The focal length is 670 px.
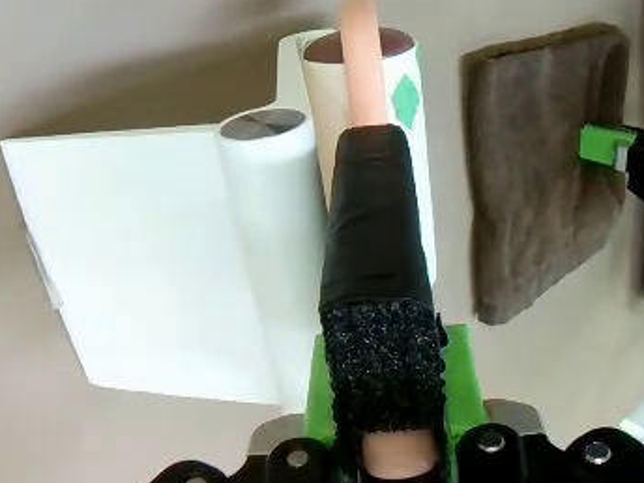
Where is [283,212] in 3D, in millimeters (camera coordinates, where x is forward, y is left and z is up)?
(173, 10, 7)

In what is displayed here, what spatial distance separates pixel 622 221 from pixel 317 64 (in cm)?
36.6

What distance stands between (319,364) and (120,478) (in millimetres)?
187

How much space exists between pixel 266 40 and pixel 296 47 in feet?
0.044

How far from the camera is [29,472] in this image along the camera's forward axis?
0.820ft

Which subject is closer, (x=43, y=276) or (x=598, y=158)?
(x=43, y=276)

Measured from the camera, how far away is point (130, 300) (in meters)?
0.224

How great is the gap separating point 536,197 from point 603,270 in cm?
15.2

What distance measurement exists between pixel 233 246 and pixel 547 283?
11.36 inches

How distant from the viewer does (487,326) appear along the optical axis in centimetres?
41.7

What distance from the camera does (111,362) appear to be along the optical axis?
24.4 centimetres

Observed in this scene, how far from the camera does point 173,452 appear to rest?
293 millimetres

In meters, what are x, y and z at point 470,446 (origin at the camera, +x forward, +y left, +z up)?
(0.105, -0.024, -0.034)

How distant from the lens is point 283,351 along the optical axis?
0.197m

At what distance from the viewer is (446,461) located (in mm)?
116

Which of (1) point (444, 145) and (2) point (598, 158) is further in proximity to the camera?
(2) point (598, 158)

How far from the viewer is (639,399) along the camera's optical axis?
653 mm

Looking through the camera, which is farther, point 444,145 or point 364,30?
point 444,145

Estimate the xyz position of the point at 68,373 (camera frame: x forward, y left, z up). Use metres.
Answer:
(0.249, 0.099, -0.052)

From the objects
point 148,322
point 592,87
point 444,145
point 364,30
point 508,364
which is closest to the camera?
point 364,30

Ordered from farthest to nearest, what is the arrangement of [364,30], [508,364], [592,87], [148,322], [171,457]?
[508,364] → [592,87] → [171,457] → [148,322] → [364,30]

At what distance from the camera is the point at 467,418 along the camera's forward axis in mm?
116

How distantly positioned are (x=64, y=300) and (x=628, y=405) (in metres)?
0.588
